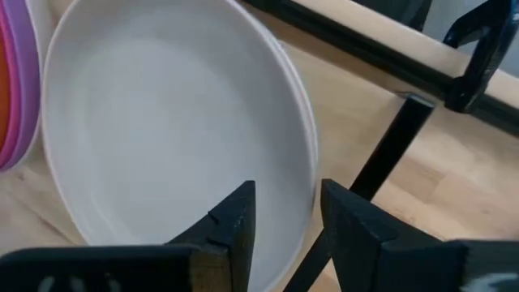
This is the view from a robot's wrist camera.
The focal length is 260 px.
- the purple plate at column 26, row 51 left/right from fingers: 16 cm left
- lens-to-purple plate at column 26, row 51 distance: 16 cm
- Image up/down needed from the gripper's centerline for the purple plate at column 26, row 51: up
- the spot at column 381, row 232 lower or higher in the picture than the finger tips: lower
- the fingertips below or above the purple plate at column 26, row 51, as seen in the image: below
